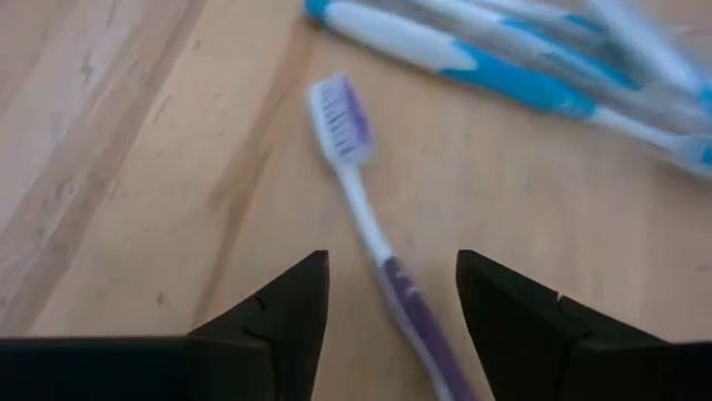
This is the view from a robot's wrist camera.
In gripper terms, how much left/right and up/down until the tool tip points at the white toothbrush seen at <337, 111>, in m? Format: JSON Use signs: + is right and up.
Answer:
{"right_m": -0.018, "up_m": 0.041}
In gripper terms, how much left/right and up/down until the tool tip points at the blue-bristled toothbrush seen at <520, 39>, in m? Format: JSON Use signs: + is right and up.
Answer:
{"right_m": 0.052, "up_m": 0.066}
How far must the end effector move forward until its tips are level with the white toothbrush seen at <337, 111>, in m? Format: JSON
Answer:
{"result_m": 0.033}
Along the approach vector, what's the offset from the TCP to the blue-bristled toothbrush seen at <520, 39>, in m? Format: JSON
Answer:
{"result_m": 0.056}
